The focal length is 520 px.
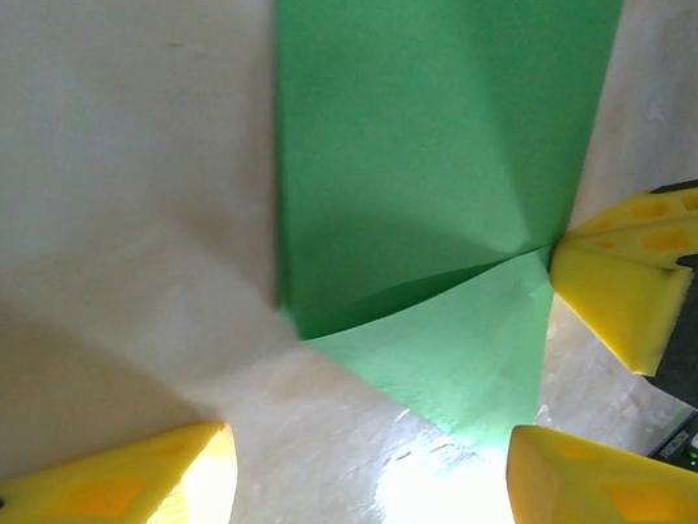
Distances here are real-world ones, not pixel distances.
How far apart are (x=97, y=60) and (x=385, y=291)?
6.8 cm

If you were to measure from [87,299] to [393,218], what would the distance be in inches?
2.23

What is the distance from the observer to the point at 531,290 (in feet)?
0.488

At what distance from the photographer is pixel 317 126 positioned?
84 millimetres

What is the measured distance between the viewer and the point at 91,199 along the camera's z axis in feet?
0.219

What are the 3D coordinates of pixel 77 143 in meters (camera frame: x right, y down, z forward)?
(-0.033, -0.014, 0.064)

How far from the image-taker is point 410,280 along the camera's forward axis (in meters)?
0.113

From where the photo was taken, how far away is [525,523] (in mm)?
85

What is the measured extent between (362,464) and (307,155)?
0.080 meters

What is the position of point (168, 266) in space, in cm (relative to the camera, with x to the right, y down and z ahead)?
(-2.7, 0.1, 7.7)

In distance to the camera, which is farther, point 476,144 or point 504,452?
point 504,452

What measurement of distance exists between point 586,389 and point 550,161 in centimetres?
12.2

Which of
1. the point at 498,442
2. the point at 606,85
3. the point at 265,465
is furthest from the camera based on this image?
the point at 498,442

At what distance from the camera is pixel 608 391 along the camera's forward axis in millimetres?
233

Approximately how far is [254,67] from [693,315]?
0.367 ft

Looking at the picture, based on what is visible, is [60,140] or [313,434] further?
[313,434]

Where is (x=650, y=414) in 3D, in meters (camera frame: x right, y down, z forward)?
(0.180, 0.091, 0.300)

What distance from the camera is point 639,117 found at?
155 millimetres

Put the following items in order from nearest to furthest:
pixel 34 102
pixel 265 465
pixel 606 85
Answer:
pixel 34 102, pixel 265 465, pixel 606 85

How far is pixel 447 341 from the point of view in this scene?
130 millimetres

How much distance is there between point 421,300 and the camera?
0.118 metres

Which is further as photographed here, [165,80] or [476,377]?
[476,377]

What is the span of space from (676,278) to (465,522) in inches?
4.58
